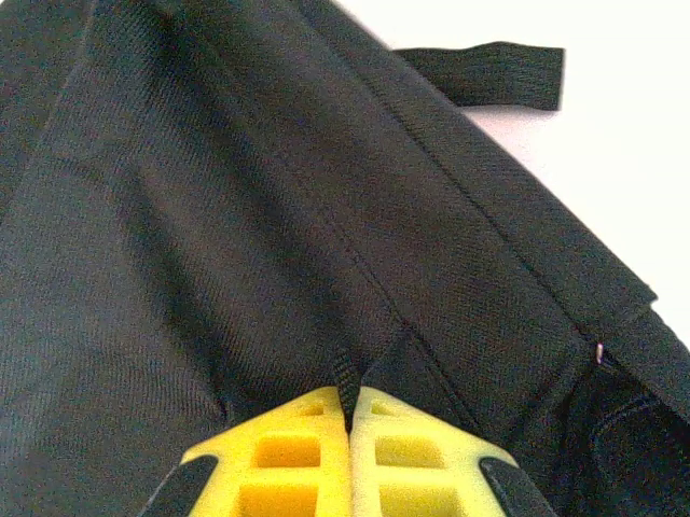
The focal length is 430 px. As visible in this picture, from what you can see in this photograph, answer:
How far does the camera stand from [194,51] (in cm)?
13.7

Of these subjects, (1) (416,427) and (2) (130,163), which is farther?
(2) (130,163)

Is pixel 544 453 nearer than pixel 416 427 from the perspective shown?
No

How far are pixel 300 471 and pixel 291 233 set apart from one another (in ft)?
0.261

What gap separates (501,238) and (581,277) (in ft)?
0.075

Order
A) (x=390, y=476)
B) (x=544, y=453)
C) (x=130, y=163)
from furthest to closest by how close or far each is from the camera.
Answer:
(x=130, y=163) > (x=544, y=453) > (x=390, y=476)

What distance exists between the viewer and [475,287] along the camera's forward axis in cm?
11.5

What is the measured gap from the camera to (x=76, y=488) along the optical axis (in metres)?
0.138

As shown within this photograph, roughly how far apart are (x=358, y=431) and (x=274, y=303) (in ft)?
0.201

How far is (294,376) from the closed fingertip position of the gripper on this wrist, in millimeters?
31

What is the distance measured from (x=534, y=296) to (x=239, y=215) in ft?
0.290

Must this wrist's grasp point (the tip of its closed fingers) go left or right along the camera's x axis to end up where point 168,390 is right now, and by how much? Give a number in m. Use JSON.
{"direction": "left", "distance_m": 0.055}

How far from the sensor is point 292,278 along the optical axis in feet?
0.420

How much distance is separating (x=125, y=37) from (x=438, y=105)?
0.333 feet

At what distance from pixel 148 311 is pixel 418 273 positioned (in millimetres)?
85

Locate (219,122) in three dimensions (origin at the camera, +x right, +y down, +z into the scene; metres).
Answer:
(-0.040, -0.044, 0.136)

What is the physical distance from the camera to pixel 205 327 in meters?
0.128

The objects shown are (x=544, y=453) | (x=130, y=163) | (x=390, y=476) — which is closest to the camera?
(x=390, y=476)

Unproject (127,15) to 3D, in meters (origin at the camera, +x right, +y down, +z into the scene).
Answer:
(-0.068, -0.077, 0.133)

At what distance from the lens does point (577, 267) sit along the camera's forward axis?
11.1 centimetres

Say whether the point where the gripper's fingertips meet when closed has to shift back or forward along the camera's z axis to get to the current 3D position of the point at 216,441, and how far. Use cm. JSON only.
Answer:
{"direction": "back", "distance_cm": 2.6}

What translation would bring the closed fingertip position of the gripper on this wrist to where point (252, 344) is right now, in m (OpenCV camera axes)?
(-0.028, -0.008, 0.030)

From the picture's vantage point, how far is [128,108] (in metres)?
0.137

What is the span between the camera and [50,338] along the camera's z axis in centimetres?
14.1

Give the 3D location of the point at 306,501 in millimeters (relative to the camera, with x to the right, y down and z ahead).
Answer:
(-5, 34, 59)

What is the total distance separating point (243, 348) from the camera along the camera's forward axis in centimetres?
12.5

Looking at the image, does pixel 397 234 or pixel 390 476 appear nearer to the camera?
pixel 390 476
